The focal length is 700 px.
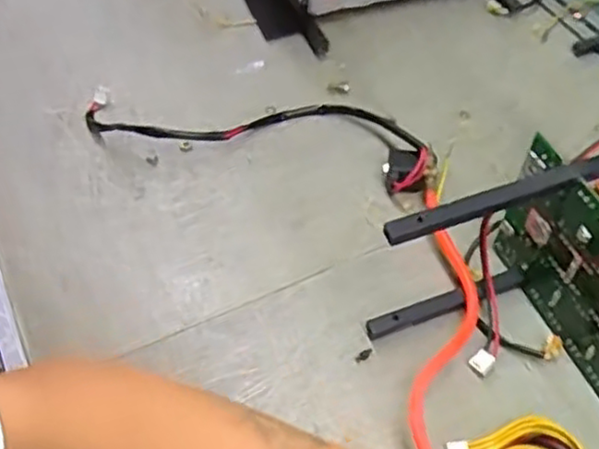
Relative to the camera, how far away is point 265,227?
0.57m

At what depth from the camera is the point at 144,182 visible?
0.60 meters

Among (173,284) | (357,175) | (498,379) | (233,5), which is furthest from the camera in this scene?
(233,5)

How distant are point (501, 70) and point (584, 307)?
12.81 inches

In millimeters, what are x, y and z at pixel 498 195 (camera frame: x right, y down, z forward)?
(121, -17, 423)

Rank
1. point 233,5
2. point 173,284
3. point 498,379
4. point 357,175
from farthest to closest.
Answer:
point 233,5 → point 357,175 → point 173,284 → point 498,379

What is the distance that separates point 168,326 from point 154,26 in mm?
357

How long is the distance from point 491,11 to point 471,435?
18.93 inches

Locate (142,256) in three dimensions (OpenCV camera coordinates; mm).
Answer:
(-123, 25, 551)

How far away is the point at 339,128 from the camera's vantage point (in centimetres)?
63.8

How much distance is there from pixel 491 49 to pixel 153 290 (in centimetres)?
43.6

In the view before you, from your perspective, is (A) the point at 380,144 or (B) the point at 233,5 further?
(B) the point at 233,5

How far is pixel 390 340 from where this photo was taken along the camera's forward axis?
50.5cm

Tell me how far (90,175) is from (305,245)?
196 millimetres

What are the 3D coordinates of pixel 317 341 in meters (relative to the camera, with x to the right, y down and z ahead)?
(0.013, 0.084, 0.507)

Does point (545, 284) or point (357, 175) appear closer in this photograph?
point (545, 284)

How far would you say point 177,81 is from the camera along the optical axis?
0.68m

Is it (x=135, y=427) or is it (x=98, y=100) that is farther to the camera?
(x=98, y=100)

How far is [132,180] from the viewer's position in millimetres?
594

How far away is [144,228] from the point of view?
569mm

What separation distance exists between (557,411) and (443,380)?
81 millimetres

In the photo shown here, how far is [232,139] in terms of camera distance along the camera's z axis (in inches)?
24.30

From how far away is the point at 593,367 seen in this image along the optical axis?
480mm
